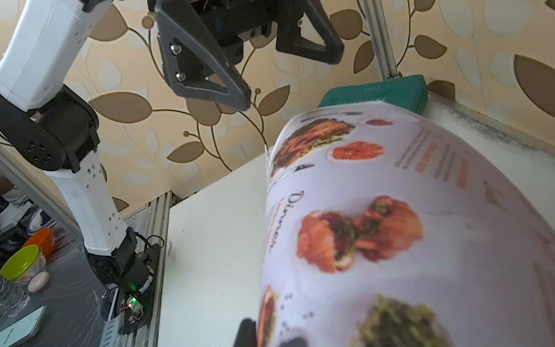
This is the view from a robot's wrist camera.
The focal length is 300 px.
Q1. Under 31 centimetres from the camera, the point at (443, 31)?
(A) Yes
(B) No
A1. (B) No

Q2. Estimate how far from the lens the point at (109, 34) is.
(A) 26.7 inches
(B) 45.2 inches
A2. (A) 26.7 inches

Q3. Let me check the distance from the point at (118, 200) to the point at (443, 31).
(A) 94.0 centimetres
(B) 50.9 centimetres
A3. (A) 94.0 centimetres

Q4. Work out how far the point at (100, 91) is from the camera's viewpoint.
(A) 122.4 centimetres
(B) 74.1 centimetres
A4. (B) 74.1 centimetres

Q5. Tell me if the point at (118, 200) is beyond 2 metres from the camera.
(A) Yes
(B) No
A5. (B) No

